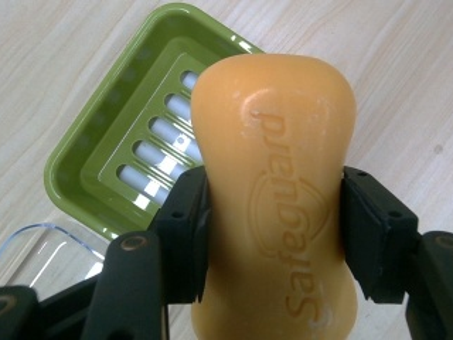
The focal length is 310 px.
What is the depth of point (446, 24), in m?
0.21
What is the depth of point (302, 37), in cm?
20.2
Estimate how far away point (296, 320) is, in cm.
8.1
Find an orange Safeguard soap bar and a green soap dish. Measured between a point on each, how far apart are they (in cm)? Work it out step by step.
Orange Safeguard soap bar: at (273, 109), depth ~ 7.6 cm
Green soap dish: at (126, 149), depth ~ 18.3 cm
Difference across the image ~ 7.7 cm
Depth difference = 18.3 - 7.6 = 10.7 cm
Total distance = sqrt(difference across the image**2 + depth difference**2) = sqrt(7.7**2 + 10.7**2) = 13.2 cm
